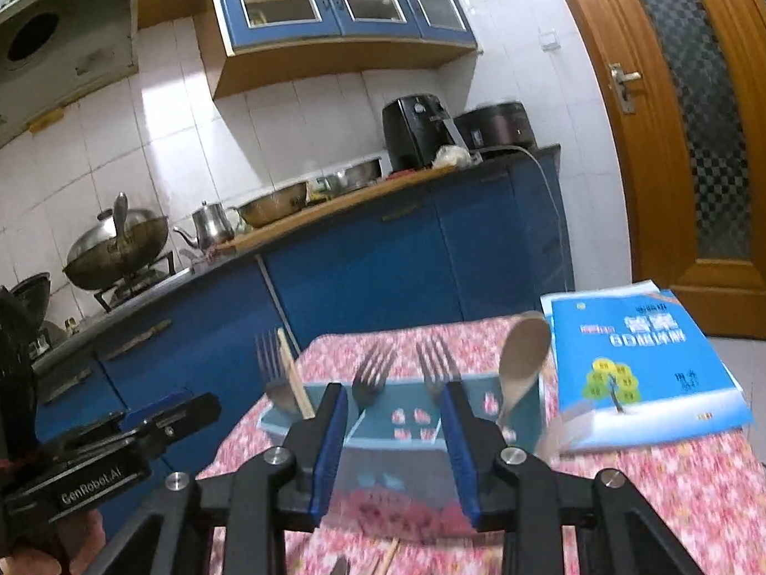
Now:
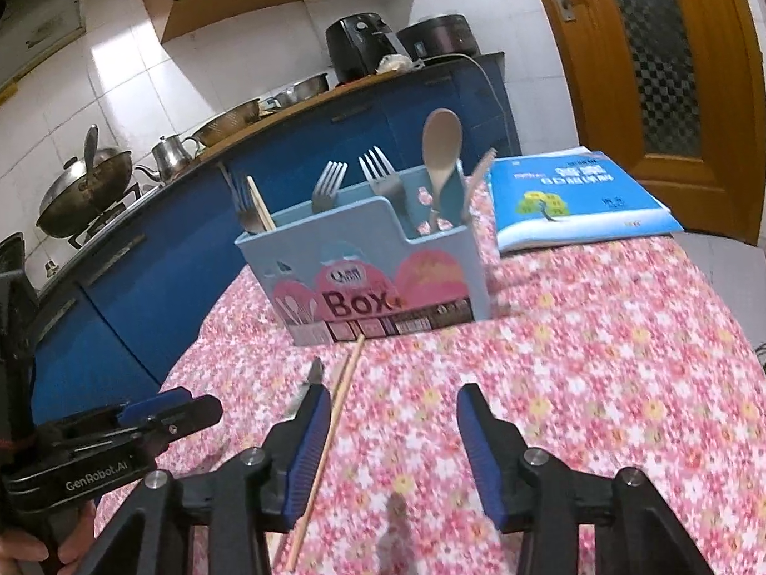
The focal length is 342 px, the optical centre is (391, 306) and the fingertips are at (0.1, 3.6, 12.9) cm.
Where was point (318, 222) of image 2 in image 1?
[362, 451]
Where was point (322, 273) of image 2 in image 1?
[360, 490]
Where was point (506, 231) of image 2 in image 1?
[571, 425]
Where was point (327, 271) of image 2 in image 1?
[366, 491]
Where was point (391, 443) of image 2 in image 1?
out of view
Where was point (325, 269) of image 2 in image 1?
[363, 489]
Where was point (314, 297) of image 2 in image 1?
[347, 501]
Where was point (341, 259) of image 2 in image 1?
[383, 486]
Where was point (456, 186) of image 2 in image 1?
[532, 405]
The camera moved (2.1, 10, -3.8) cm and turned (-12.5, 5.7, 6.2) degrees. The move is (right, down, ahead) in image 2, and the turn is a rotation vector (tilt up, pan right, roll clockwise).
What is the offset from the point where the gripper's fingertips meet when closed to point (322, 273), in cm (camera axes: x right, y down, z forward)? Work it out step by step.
Match in image 1: (360, 490)
Lens distortion: too large to triangulate
Estimated depth: about 25.2 cm
Right of the camera = (x - centre x) * depth / focal length = (322 - 391) * 25.2 / 342 = -5.1 cm
Down from the camera = (y - centre y) * depth / focal length = (273 - 306) * 25.2 / 342 = -2.4 cm
From the fingertips = (right, down, depth) - fingertips = (-5.1, -2.4, 25.2) - (0.1, 3.6, 12.9) = (-5.2, -6.0, 12.3) cm
Between the fingers? no
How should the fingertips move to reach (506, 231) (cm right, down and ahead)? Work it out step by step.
Match in image 1: (571, 425)
Lens distortion: too large to triangulate
Estimated depth: about 31.3 cm
Right of the camera: about 11.1 cm
Down from the camera: about -7.2 cm
From the fingertips = (right, down, depth) - fingertips = (11.1, -7.2, 31.3) - (0.1, 3.6, 12.9) = (11.0, -10.8, 18.4) cm
Between the fingers? no
